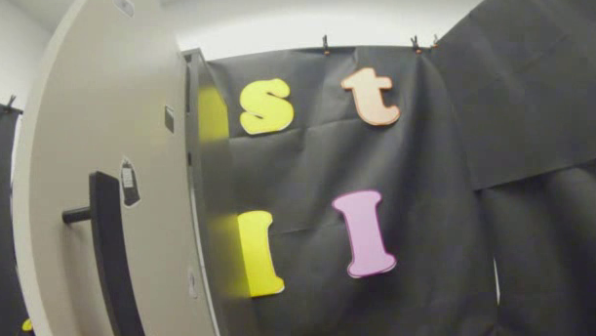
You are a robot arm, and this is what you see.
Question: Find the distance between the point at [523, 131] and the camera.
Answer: Close to 49.0 centimetres.

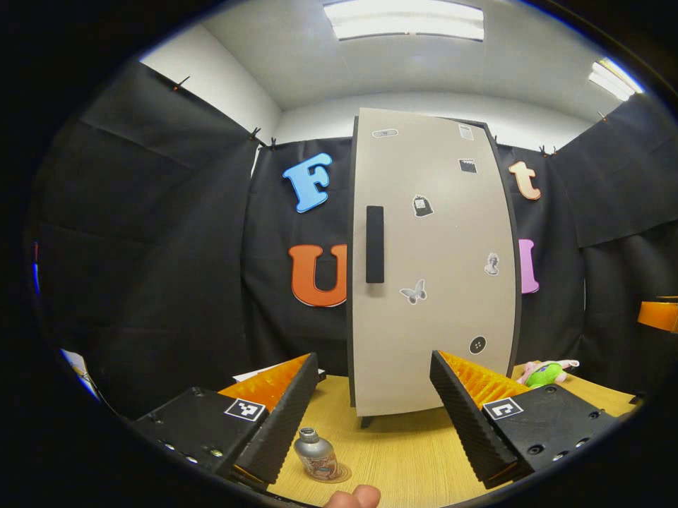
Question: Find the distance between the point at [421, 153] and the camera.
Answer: Close to 40.8 centimetres.

